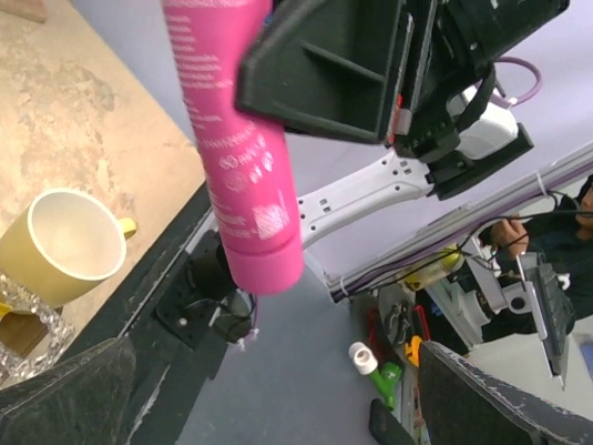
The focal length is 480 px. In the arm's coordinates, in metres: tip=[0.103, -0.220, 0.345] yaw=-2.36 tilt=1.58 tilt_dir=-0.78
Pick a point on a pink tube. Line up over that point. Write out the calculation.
Pink tube: pixel (214, 27)
Where the gripper would land: below the image
Offset right in the image ≈ -0.069 m
Offset up in the image ≈ 0.039 m
Image right, in the arm's axes = (cos(yaw), sin(yaw)) = (cos(-2.36), sin(-2.36)) = (-0.710, -0.704)
Image up, in the arm's axes = (-sin(yaw), cos(yaw)) = (0.704, -0.710)
Move = offset right × image right + offset up × image up = -0.069 × (-0.710, -0.704) + 0.039 × (0.704, -0.710) = (0.076, 0.021) m
New position = tip + move = (0.103, -0.220) + (0.076, 0.021) = (0.179, -0.199) m
Distance to move = √(0.076² + 0.021²) = 0.079 m
Lined up before the move (within 0.02 m)? 0.079 ≥ 0.02, so no
